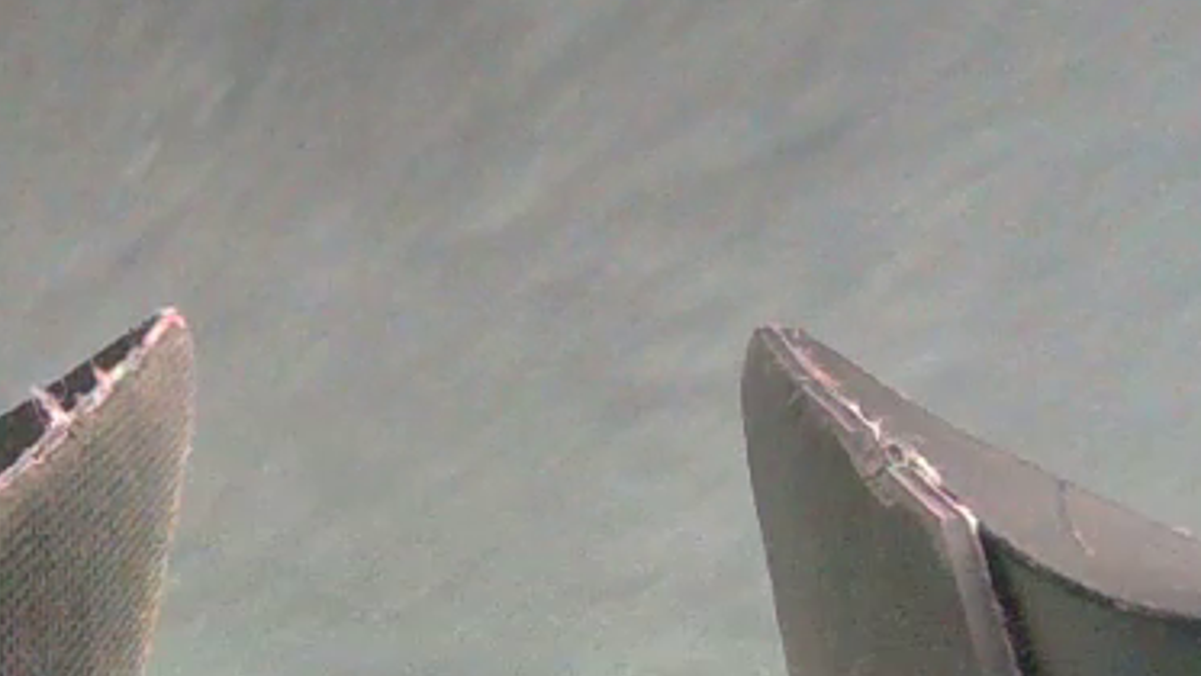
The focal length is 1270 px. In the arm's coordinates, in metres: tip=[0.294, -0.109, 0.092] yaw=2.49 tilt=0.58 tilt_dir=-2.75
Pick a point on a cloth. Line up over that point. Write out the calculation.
Cloth: at (539, 59)
Spot straight below the gripper: (331, 130)
Offset right in the image ≈ 0.038 m
Offset up in the image ≈ 0.010 m
Image right, in the arm's axes = (cos(yaw), sin(yaw)) = (cos(2.49), sin(2.49)) = (-0.795, 0.606)
Image up, in the arm's axes = (-sin(yaw), cos(yaw)) = (-0.606, -0.795)
Move = offset right × image right + offset up × image up = 0.038 × (-0.795, 0.606) + 0.010 × (-0.606, -0.795) = (-0.036, 0.015) m
Goal = tip + move = (0.294, -0.109) + (-0.036, 0.015) = (0.258, -0.094) m
Length of the move = √((-0.036)² + 0.015²) = 0.039 m
Lined up to begin with (within 0.02 m)? 0.039 ≥ 0.02, so no
